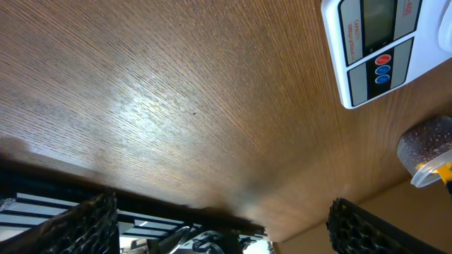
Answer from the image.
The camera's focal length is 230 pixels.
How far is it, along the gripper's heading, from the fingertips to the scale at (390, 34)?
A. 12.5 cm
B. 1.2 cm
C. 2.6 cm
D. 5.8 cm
A.
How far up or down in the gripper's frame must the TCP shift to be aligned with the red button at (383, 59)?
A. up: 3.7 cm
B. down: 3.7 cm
A.
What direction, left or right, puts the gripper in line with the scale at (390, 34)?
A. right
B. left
A.
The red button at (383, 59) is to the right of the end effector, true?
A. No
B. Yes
B.
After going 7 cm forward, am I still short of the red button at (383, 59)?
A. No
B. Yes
B.
